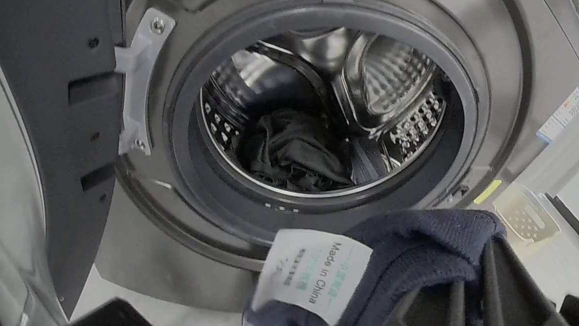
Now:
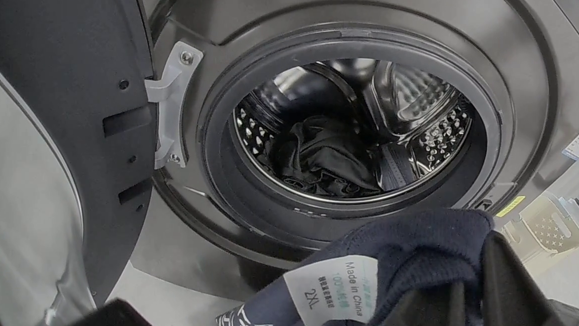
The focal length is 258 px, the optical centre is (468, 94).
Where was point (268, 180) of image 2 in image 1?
[236, 174]
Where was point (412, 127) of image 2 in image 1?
[382, 120]
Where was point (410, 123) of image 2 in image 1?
[381, 117]
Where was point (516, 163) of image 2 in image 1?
[492, 146]
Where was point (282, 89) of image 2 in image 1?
[248, 82]
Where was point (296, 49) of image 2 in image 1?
[275, 15]
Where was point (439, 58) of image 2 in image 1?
[419, 29]
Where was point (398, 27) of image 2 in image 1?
out of view
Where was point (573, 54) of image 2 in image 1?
[546, 31]
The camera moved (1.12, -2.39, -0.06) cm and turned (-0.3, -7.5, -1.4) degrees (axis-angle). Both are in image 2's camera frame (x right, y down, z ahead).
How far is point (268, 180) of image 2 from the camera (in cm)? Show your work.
In image 1: (236, 174)
Lens distortion: too large to triangulate
Estimated depth ~ 28.0 cm
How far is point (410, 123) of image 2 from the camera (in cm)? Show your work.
In image 1: (381, 117)
Lens distortion: small
With the camera's turn undone = (381, 117) rotated by (0.3, 7.5, 1.4) degrees = (417, 113)
Shift in y = 113 - 123 = -10 px
Pixels from centre = 113 - 94 = 19 px
Depth = (focal length * move down - pixels from centre * move ahead) / shift = (258 * (-2.39) - 19 * (-0.06)) / (-10) = (-616.62 - (-1.14)) / (-10) = -615.48 / (-10) = 61.5 cm
